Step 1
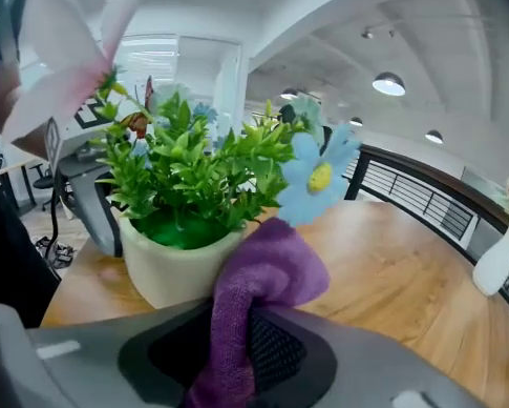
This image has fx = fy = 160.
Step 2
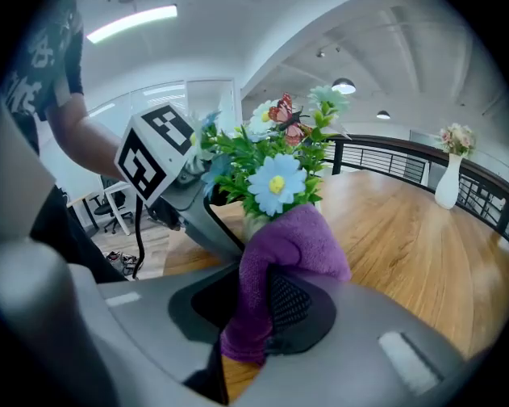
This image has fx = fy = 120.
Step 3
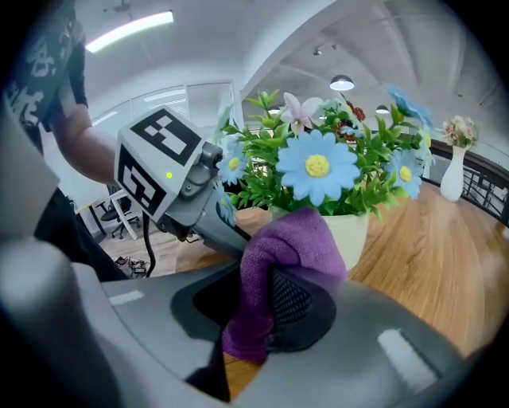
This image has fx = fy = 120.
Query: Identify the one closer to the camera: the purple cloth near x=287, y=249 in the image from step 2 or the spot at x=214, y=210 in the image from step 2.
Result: The purple cloth near x=287, y=249 in the image from step 2.
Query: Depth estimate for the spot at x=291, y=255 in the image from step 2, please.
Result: 8.8 cm.
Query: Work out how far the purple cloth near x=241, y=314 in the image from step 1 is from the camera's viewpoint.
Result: 7.8 cm.
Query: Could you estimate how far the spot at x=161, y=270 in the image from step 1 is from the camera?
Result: 8.8 cm.
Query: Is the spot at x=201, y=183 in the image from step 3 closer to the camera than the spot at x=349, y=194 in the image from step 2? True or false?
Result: True.
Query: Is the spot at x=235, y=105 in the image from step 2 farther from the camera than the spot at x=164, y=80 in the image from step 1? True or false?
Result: True.
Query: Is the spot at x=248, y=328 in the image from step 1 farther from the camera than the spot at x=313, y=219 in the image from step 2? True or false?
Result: False.
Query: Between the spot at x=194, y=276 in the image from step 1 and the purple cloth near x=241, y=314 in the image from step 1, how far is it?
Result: 4.0 cm.
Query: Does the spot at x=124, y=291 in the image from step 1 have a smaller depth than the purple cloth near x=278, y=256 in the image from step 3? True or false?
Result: False.
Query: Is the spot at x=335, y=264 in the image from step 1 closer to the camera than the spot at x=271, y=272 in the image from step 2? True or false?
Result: False.
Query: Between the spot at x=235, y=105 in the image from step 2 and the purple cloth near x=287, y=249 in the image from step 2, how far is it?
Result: 294.5 cm.
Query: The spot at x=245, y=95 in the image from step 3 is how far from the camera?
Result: 223.1 cm.
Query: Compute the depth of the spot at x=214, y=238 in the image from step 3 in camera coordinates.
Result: 10.7 cm.
